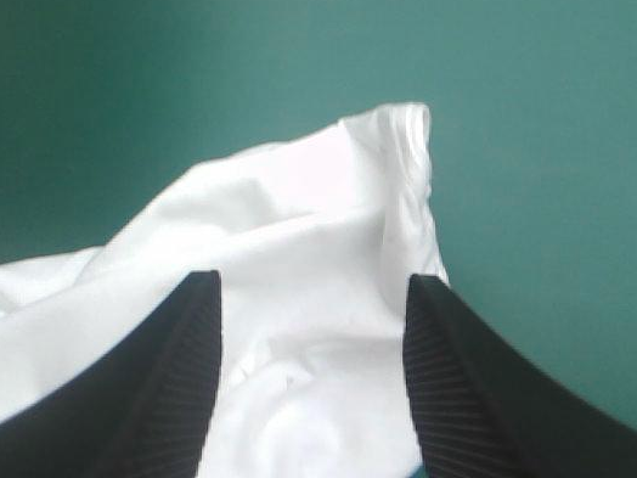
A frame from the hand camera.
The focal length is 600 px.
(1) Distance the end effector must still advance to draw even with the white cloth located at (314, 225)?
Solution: 4.3 in
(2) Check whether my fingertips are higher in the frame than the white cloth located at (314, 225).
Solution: no
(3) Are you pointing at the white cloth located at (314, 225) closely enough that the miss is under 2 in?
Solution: yes
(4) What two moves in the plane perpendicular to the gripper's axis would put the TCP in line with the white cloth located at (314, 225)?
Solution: right 0.1 in, then down 1.4 in
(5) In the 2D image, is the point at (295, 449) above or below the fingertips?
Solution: below
